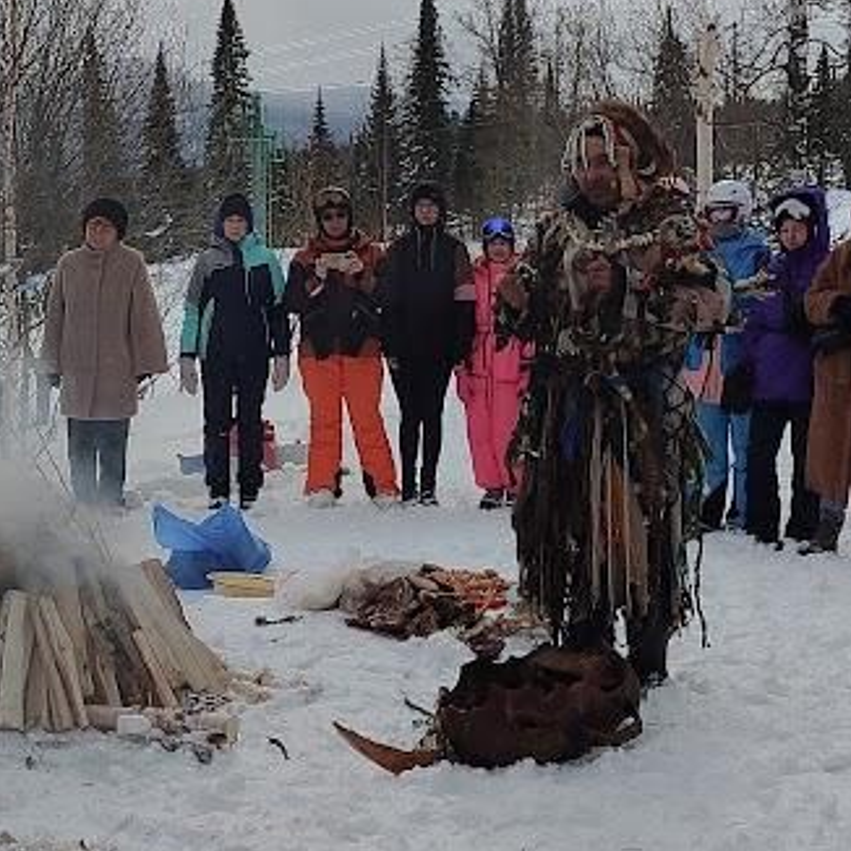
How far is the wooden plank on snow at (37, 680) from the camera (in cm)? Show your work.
Endpoints: (37, 625), (37, 735)
Real size ≈ 33.6 cm
Apparent size = 735 − 625 = 110 px
Focal length ≈ 1440 px
Depth = focal length × real size ÷ apparent size = 1440 × 33.6 ÷ 110 = 439.9 cm
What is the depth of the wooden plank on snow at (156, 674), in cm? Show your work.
Endpoints: (144, 628), (168, 711)
Real size ≈ 27.7 cm
Apparent size = √((168 − 144)² + (711 − 628)²) = 86 px
Depth = focal length × real size ÷ apparent size = 1440 × 27.7 ÷ 86 = 463.8 cm
